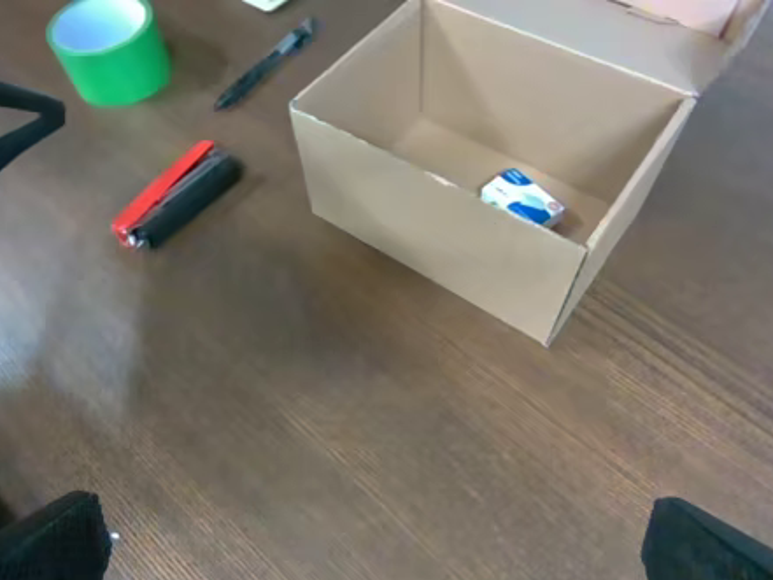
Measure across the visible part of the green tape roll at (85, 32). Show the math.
Physical size ≈ 8.1 cm
Edges: (64, 66), (158, 33)
Apparent size = √((158 - 64)² + (66 - 33)²) = 100 px
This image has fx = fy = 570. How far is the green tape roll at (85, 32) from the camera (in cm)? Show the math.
Depth = focal length × physical size / apparent size = 570 × 8.1 / 100 = 46.2 cm
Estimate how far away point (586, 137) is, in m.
0.38
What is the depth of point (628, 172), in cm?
38.4
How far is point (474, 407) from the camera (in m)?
0.34
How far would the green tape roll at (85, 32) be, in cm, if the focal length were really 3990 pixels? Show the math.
Depth = focal length × physical size / apparent size = 3990 × 8.1 / 100 = 323.2 cm
